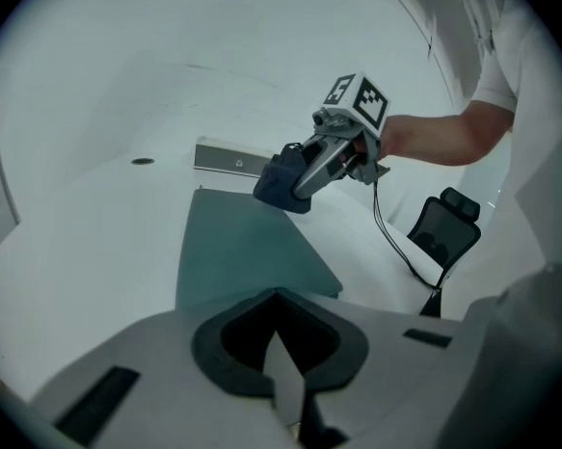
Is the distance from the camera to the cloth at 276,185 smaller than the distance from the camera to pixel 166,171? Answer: Yes.
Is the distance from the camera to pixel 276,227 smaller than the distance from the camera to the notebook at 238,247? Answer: No.
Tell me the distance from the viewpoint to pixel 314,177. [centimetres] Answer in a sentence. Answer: The z-distance from the camera to pixel 314,177 is 17.5 centimetres.
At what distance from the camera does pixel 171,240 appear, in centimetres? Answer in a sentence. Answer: From the lens, pixel 171,240 is about 13.5 centimetres away.
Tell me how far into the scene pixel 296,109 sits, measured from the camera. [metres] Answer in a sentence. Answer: From the viewpoint of this photo, pixel 296,109 is 0.484 metres away.
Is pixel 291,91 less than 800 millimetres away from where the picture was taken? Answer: Yes.
